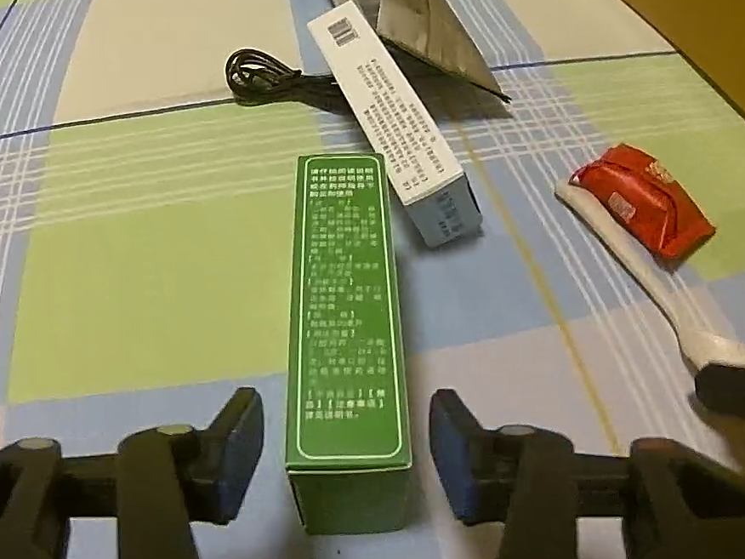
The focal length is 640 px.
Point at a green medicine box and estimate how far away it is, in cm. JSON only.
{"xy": [346, 358], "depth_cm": 15.9}
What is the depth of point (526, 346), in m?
0.233
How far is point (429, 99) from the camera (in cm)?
33.7
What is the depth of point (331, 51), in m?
0.285
